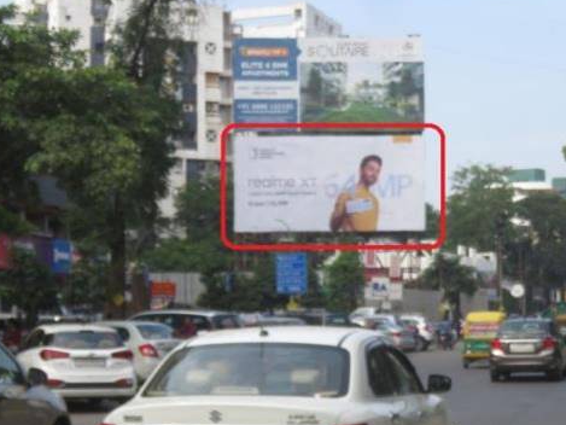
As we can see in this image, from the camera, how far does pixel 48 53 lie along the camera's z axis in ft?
82.7

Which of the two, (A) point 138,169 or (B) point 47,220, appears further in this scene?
(B) point 47,220

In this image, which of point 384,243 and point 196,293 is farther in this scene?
point 196,293

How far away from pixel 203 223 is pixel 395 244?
33552mm

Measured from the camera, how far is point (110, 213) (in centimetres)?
3407

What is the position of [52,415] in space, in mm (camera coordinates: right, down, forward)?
(-2148, 1896, 11966)

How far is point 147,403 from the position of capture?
24.3 feet

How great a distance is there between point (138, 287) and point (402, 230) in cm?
925

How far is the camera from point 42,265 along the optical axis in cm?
3953

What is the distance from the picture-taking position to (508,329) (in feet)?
99.8

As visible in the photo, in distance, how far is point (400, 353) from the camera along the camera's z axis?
9.28 meters

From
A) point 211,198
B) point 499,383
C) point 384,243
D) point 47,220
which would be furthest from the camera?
point 211,198

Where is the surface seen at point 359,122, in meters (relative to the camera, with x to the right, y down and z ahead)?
(2.60, -3.08, 43.75)

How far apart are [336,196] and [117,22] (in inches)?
357

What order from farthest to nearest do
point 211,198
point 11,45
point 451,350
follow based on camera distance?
point 211,198 → point 451,350 → point 11,45

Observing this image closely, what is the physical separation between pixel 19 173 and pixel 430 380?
1750 centimetres

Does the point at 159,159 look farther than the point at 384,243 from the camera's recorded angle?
No

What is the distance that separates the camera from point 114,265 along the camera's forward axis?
34722 millimetres

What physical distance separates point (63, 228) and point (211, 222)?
21916 mm

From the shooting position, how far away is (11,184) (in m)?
26.2

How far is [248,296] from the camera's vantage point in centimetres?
6185

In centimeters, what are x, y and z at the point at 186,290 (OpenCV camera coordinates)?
(-500, 404, 6643)

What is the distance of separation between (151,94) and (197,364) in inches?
967
